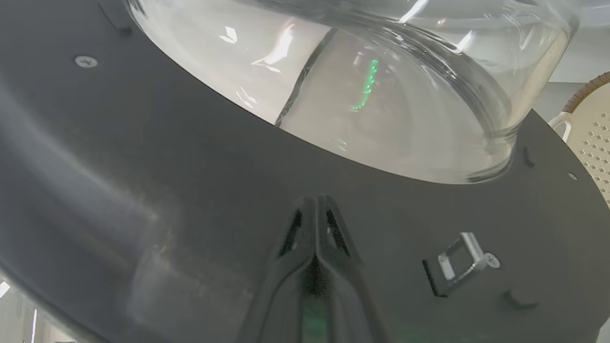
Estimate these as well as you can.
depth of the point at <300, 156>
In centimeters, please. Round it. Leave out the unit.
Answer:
14
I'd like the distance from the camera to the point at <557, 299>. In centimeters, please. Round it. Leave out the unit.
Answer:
15
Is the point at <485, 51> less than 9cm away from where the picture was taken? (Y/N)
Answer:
N
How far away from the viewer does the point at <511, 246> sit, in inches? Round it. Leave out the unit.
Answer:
6
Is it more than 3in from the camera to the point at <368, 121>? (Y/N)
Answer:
Y
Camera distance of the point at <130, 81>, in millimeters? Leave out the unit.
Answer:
126
